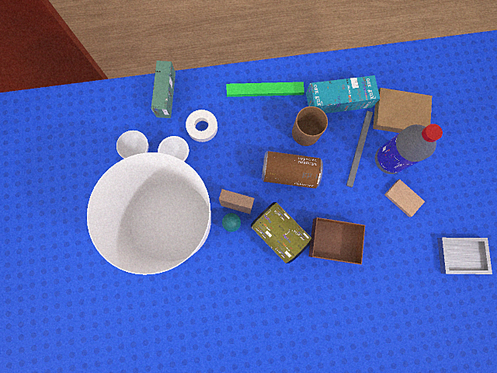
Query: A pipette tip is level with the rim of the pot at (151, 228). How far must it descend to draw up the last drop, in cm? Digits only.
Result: 17.4
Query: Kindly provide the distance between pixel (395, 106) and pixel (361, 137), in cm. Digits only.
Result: 10.4
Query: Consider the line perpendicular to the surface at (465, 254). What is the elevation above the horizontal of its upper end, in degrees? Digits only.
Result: 90
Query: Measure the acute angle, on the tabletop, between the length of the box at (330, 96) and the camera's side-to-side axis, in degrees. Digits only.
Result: 8
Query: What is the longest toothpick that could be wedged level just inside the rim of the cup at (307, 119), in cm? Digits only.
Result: 6.3
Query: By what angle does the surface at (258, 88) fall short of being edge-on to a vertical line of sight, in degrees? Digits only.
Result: 90
